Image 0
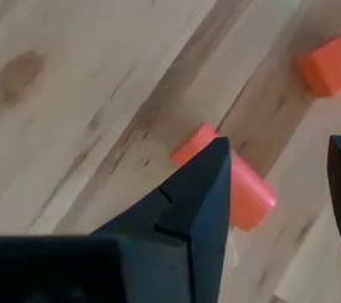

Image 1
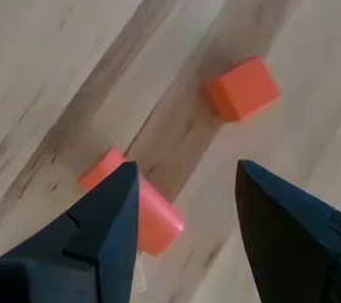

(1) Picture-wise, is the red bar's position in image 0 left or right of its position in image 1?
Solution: Right
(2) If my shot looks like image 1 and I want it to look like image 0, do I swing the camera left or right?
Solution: Left
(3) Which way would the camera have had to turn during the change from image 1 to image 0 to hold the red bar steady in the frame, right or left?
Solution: Right
